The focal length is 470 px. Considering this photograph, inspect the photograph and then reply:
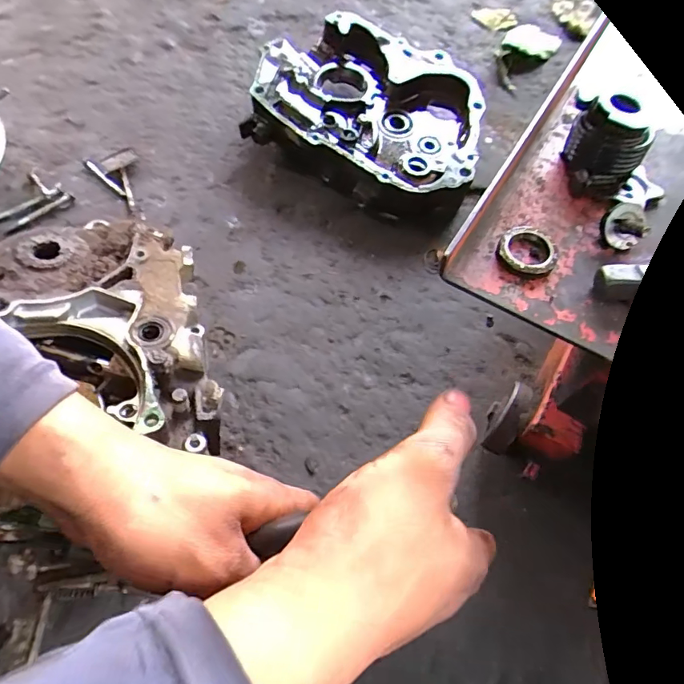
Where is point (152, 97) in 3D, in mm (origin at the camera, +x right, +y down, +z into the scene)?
(-221, -286, 553)

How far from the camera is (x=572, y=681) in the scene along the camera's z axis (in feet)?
0.902

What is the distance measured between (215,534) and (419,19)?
692 mm

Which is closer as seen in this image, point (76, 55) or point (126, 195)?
point (126, 195)

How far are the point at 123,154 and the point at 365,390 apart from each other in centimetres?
35.1

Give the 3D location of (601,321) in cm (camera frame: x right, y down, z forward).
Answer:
(11.5, -0.9, 21.0)

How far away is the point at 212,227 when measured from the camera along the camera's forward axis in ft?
1.481

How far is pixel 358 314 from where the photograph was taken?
405 mm

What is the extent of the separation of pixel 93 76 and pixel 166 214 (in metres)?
0.254

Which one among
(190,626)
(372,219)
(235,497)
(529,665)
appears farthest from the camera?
(372,219)

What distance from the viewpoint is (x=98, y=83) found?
547 millimetres

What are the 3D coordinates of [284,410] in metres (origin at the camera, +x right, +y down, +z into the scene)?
(-0.044, 0.053, 0.363)

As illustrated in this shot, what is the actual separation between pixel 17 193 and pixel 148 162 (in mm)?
129

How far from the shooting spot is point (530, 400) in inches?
12.13

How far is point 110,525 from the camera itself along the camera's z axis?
184 millimetres

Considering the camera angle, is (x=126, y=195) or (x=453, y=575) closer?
(x=453, y=575)

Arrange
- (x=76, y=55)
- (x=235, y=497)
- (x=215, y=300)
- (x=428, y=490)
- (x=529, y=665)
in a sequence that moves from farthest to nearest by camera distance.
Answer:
(x=76, y=55) > (x=215, y=300) > (x=529, y=665) > (x=235, y=497) > (x=428, y=490)

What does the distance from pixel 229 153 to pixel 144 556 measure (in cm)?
42.4

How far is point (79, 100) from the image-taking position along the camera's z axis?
20.92 inches

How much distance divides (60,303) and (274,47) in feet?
1.121

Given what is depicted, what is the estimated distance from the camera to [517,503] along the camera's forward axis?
12.95 inches

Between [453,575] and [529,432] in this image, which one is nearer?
[453,575]

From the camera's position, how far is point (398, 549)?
158mm
